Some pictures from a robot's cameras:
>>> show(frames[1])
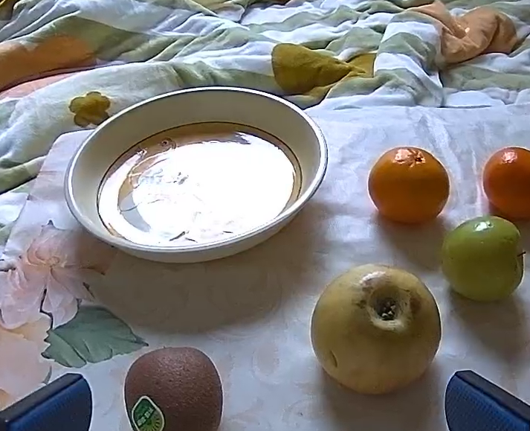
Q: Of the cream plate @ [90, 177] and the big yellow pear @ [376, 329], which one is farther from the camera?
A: the cream plate
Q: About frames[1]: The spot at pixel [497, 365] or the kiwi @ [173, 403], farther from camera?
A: the spot at pixel [497, 365]
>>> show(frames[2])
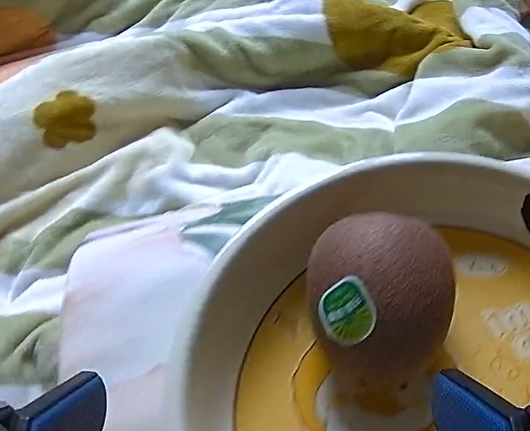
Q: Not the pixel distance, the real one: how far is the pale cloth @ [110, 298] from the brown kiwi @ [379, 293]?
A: 4.5 inches
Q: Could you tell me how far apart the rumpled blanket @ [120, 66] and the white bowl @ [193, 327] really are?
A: 17.5 inches
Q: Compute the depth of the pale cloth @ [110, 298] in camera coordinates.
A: 8.8 inches
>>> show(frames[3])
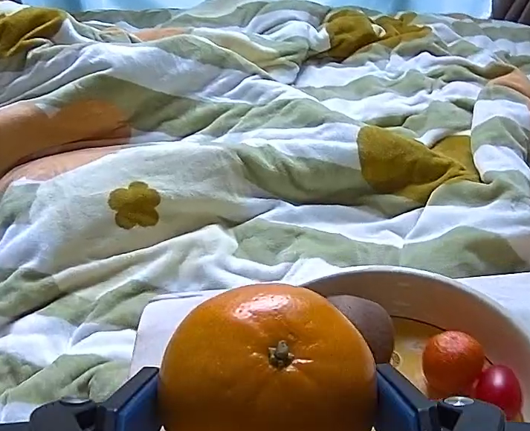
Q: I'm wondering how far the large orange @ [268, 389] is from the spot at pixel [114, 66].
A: 29.8 inches
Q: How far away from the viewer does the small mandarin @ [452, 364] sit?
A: 11.0 inches
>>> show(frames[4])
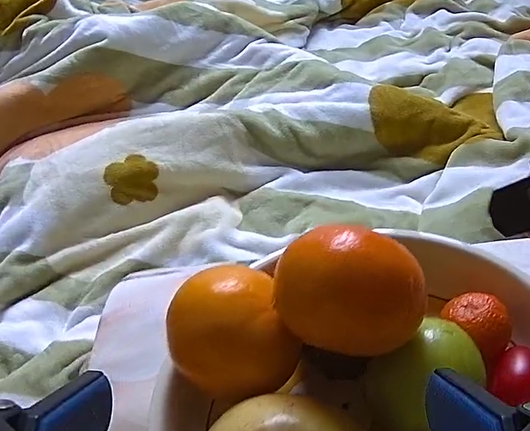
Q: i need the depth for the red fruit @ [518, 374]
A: 8.5 inches
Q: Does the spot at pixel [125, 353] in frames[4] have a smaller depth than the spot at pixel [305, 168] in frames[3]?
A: yes
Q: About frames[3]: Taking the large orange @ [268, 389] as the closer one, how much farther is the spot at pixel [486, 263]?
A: 17.2 inches
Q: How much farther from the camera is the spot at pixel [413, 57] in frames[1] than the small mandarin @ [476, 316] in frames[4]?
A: 24.0 inches
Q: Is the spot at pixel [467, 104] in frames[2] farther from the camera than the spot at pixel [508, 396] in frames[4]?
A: yes
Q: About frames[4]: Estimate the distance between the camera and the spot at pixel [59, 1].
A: 31.8 inches
